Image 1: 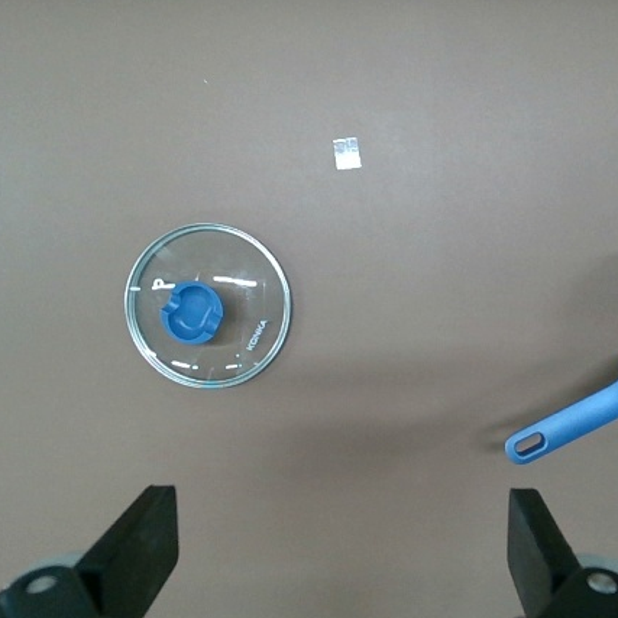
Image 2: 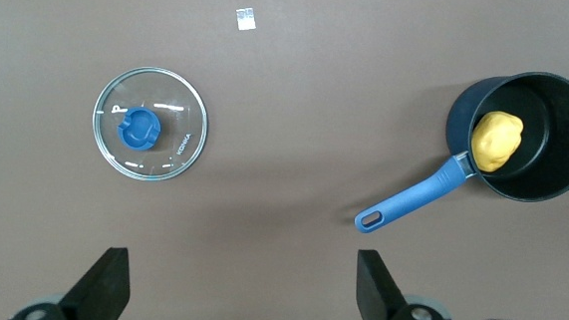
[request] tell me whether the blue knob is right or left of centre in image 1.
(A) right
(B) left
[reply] B
